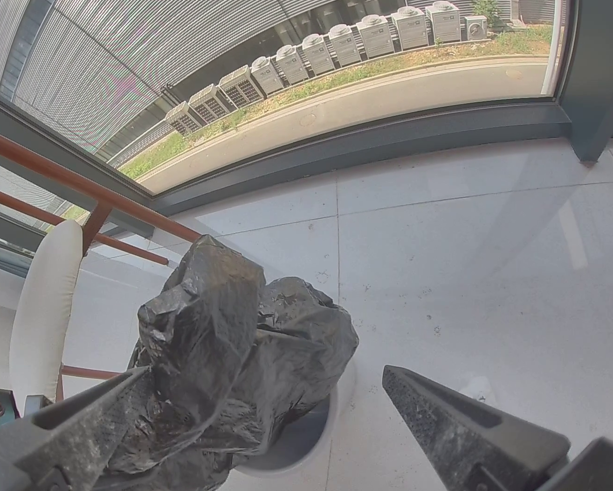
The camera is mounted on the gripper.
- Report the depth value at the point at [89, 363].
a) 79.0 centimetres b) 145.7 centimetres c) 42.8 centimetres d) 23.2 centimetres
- a
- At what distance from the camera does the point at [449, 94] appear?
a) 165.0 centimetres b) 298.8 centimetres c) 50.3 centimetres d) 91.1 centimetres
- c
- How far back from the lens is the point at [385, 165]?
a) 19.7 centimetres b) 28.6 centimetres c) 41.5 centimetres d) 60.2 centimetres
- d
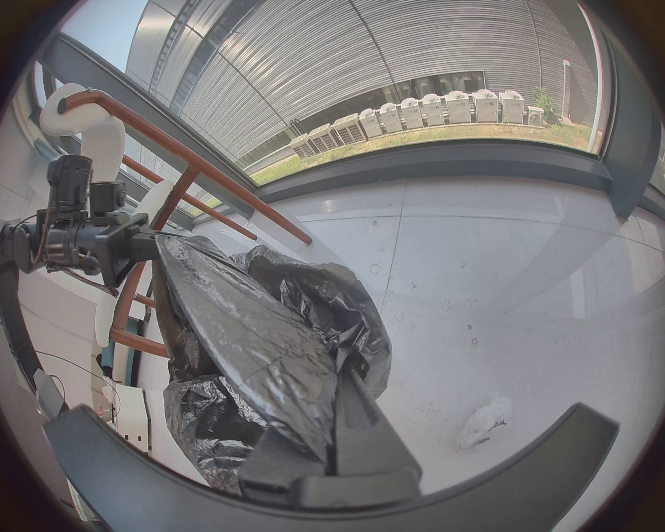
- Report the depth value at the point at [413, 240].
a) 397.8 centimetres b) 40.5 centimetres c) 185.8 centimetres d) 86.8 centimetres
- b
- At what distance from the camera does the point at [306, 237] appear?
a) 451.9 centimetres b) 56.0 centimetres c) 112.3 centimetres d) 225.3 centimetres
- b
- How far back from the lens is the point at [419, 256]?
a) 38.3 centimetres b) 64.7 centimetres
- a
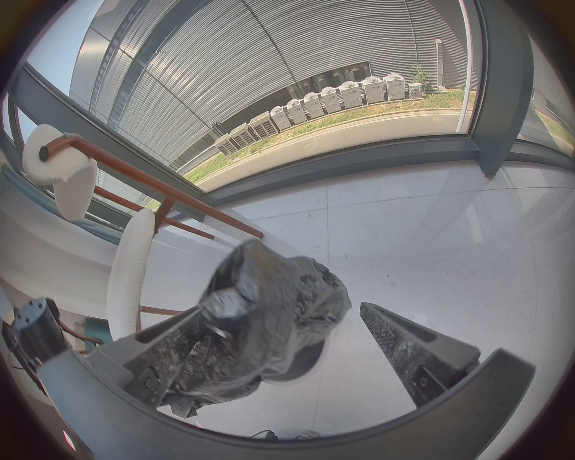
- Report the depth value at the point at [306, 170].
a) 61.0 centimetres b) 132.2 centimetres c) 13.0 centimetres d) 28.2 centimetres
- a
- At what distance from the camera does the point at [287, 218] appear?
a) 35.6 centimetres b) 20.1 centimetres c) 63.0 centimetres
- c
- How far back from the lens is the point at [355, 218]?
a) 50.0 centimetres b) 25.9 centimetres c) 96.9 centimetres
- a
